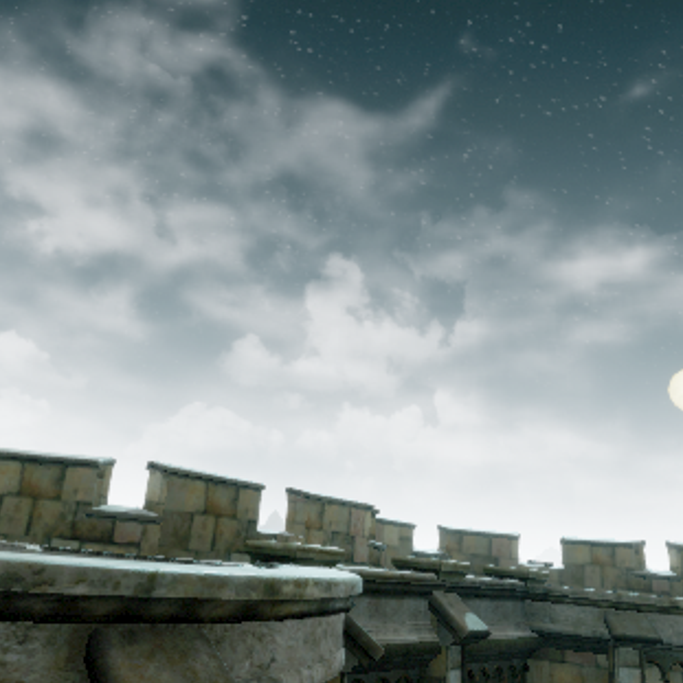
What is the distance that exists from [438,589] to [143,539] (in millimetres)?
4856

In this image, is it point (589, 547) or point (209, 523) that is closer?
point (209, 523)

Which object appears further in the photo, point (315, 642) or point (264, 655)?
point (315, 642)

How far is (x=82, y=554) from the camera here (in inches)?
298

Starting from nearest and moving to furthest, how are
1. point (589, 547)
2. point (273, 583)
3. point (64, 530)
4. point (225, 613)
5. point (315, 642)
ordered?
point (225, 613), point (273, 583), point (315, 642), point (64, 530), point (589, 547)

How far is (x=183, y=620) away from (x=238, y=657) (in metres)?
0.70

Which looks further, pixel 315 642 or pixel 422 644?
pixel 422 644

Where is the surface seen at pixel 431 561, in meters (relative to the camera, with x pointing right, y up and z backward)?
(1.38, -3.54, -11.44)

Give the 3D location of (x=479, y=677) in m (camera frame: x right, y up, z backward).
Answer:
(2.32, -5.83, -12.53)

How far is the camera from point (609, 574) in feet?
70.9

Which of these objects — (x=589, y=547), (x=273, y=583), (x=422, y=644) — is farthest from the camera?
(x=589, y=547)

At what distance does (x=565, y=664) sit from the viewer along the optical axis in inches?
542

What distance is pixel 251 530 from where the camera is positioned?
13.5 metres

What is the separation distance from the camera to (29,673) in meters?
3.62

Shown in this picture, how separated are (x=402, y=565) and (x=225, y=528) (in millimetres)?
3395

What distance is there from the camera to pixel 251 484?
44.4 ft

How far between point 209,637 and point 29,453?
28.5 feet

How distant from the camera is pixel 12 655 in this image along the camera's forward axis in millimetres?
3584

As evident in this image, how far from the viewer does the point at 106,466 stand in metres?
12.1

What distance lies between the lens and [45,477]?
38.6 ft

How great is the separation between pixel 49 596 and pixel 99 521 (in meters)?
8.41

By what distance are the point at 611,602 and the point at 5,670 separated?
12.6 metres

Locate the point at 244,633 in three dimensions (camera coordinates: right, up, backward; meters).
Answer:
(-0.67, -1.99, -4.80)
